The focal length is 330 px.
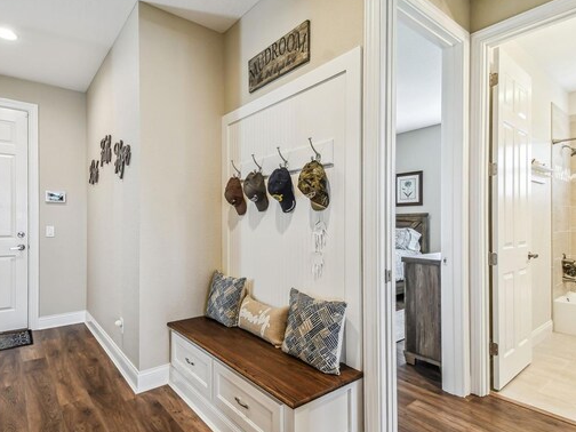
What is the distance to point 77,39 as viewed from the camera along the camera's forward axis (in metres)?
2.67

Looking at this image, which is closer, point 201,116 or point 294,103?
point 294,103

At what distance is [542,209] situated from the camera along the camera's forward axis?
349cm

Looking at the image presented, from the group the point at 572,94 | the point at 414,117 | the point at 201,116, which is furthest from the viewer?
the point at 414,117

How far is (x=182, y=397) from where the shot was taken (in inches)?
83.5

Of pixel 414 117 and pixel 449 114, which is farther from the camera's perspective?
pixel 414 117

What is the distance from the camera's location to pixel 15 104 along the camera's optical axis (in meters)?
3.27

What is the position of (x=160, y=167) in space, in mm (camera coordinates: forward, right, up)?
(2300, -908, 342)

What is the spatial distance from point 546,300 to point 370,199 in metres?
3.15

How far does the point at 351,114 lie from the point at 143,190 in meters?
1.44

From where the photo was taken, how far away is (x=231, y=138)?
2556 mm

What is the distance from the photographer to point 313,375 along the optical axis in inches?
61.1

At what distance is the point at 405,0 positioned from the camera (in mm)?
1908

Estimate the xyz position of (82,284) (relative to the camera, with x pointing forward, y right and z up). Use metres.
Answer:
(3.60, -2.35, -0.78)

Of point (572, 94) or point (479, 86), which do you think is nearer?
point (479, 86)

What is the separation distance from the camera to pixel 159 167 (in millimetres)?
2296

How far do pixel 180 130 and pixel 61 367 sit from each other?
2.09 metres

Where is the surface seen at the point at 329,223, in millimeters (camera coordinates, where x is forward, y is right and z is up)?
(1801, 215, -42)

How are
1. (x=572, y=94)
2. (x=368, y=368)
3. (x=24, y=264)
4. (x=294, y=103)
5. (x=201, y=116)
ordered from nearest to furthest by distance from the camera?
(x=368, y=368) < (x=294, y=103) < (x=201, y=116) < (x=24, y=264) < (x=572, y=94)

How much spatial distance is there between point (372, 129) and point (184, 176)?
1.43m

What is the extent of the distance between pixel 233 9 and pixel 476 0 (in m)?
1.67

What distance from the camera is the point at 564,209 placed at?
4073 millimetres

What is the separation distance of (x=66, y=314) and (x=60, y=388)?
5.21ft
